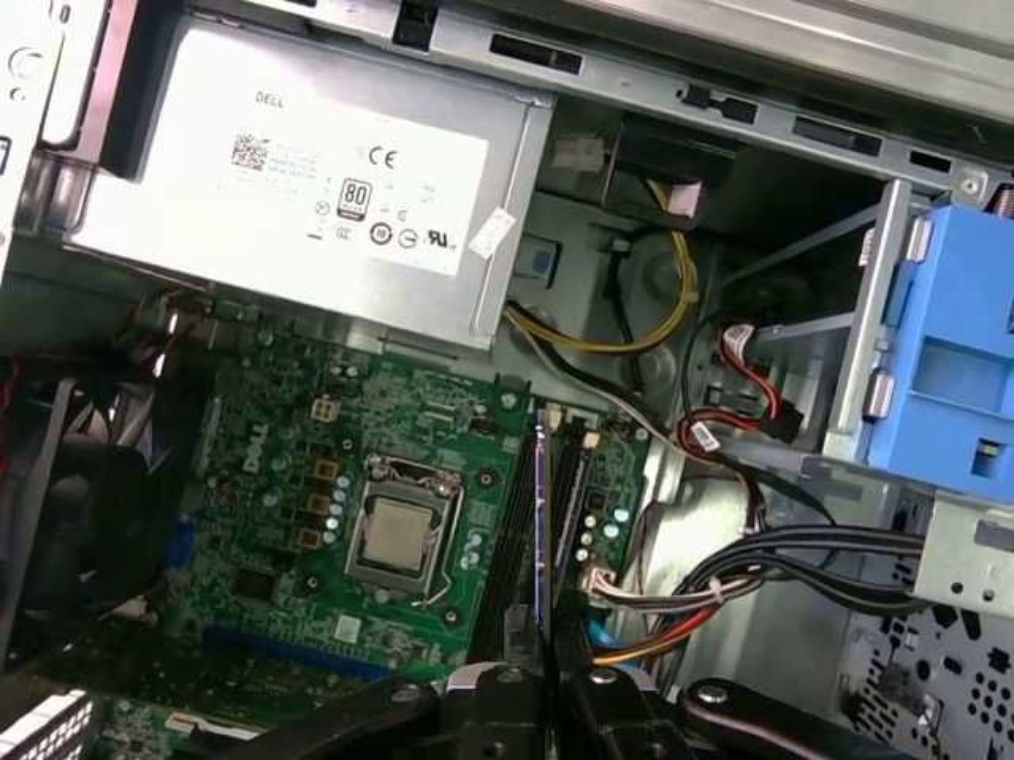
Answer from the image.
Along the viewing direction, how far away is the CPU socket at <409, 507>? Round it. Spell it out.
Thirty-two centimetres
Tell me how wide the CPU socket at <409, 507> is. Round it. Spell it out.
Five centimetres
